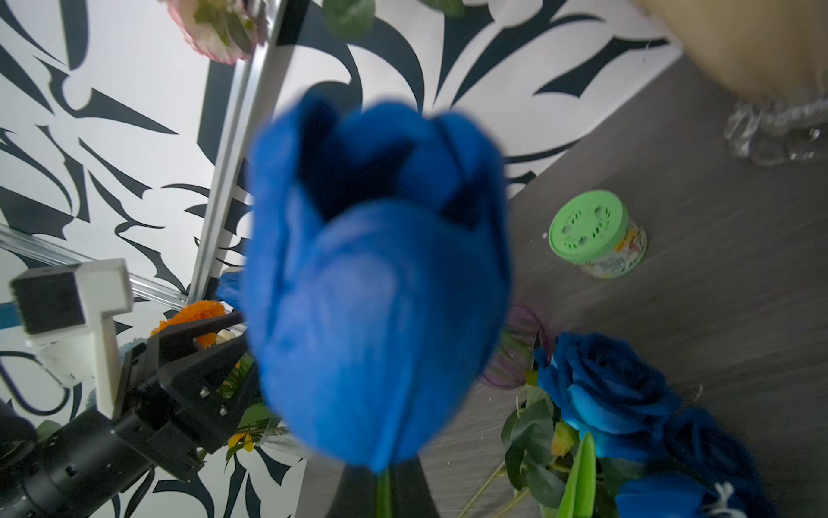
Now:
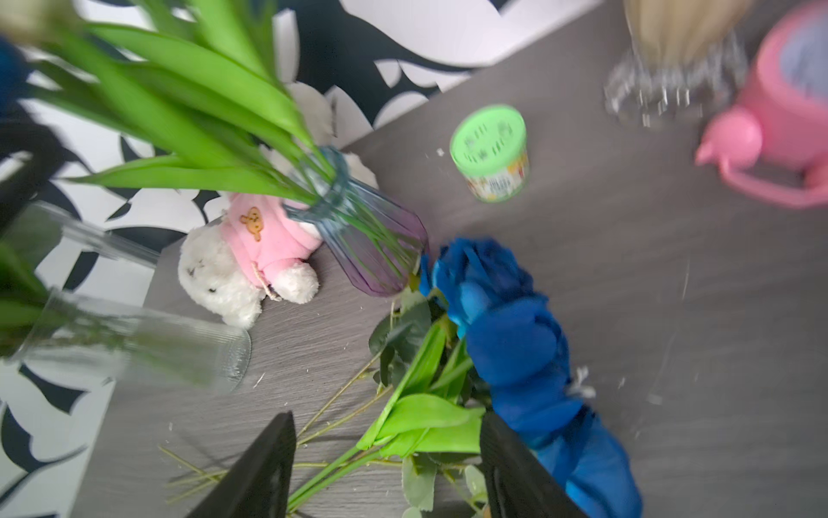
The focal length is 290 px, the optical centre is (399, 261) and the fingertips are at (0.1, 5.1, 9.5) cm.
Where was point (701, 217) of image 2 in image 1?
out of view
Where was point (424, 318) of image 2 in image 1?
[545, 418]
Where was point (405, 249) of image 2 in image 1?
[521, 341]
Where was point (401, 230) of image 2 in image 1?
[512, 327]
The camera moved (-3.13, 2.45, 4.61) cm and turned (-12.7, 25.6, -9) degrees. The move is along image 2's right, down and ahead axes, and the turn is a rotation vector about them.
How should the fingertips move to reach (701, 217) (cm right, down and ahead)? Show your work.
In image 1: out of view, so can't triangulate
Depth by eye ≈ 20.9 cm
Right of the camera ≈ 21.9 cm
Down from the camera ≈ -2.9 cm
Offset = (right, down, depth) − fingertips = (21.9, -2.9, 20.9) − (0.1, 5.1, 9.5) = (21.8, -8.0, 11.4) cm
Would closing now pinch that exact spot? no
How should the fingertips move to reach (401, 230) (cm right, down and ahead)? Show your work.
In image 1: (512, 327)
Lens distortion: small, but non-square pixels can throw off triangulation
Depth by eye ≈ 25.2 cm
Right of the camera ≈ 0.2 cm
Down from the camera ≈ -2.5 cm
Offset = (right, down, depth) − fingertips = (0.2, -2.5, 25.2) − (0.1, 5.1, 9.5) = (0.1, -7.6, 15.7) cm
Would closing now pinch that exact spot? no
